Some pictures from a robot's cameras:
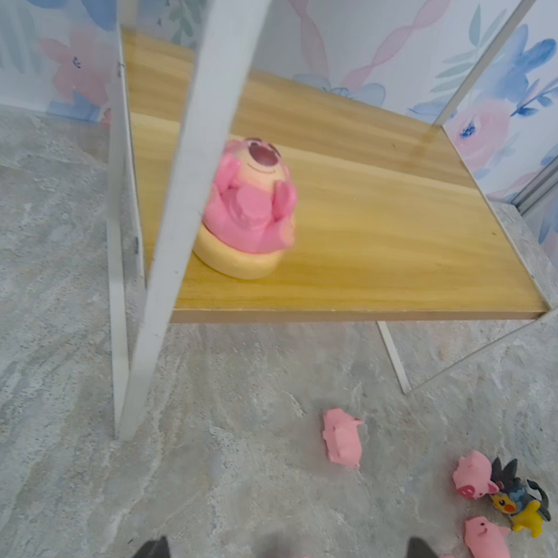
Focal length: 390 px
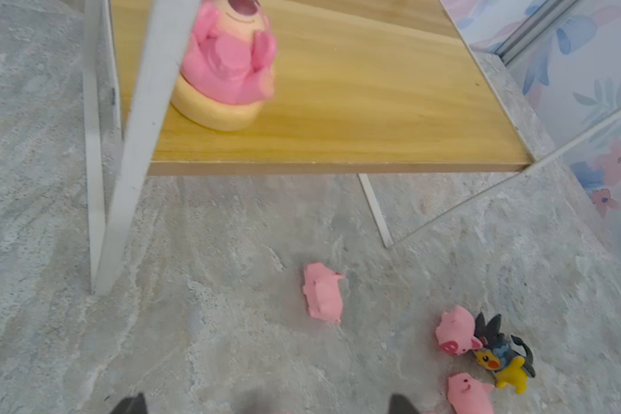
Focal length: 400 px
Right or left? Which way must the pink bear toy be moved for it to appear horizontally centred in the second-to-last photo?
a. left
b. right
a
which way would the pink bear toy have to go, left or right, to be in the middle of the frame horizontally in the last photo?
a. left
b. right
a
